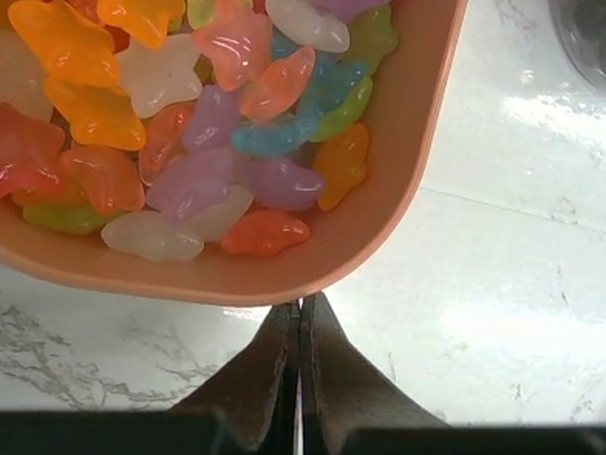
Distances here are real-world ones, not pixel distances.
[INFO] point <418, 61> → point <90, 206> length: 0.071 m
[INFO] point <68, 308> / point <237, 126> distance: 0.068 m
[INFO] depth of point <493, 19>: 0.182 m
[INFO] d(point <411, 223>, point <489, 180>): 0.031 m
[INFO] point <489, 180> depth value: 0.194 m
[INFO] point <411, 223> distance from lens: 0.186 m
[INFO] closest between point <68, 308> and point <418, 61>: point <418, 61>
